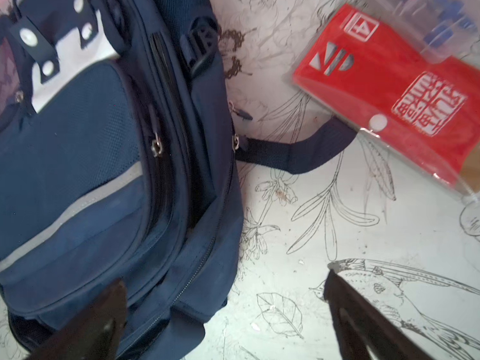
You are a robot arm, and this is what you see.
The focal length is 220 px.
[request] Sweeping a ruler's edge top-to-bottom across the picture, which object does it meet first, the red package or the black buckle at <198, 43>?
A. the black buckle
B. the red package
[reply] A. the black buckle
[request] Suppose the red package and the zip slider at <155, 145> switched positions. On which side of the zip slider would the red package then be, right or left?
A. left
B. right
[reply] A. left
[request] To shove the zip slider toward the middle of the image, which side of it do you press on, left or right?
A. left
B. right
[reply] A. left
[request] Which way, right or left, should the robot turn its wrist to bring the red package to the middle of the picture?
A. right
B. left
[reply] A. right
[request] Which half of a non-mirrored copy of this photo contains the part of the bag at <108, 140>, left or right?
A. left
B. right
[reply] A. left
